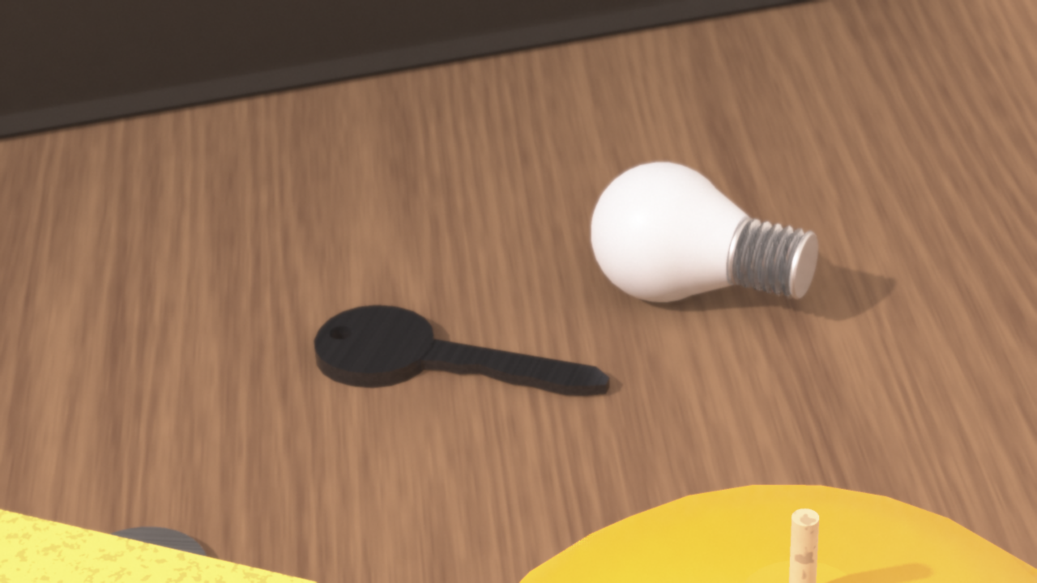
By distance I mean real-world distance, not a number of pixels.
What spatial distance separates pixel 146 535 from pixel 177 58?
132 millimetres

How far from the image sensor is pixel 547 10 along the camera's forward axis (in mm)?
465

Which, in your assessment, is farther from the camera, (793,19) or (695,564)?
(793,19)

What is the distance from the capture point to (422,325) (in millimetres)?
384

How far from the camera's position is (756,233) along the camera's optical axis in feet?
1.242

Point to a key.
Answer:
[413,349]

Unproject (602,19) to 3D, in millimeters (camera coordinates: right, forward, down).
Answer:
(17, 471, -56)

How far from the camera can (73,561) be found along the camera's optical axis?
30.0 centimetres

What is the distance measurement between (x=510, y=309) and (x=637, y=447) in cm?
4.5

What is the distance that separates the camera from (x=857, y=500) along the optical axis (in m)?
0.234

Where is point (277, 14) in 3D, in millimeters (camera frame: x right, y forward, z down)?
(-47, 444, -54)

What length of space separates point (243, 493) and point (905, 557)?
15.5cm

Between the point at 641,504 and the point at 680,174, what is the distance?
0.209 ft

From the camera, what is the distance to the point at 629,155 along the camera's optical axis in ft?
1.427

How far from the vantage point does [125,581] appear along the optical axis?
0.297 m

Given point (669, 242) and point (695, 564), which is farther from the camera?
point (669, 242)

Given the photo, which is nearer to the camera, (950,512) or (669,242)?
(950,512)

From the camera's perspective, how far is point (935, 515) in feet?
0.769
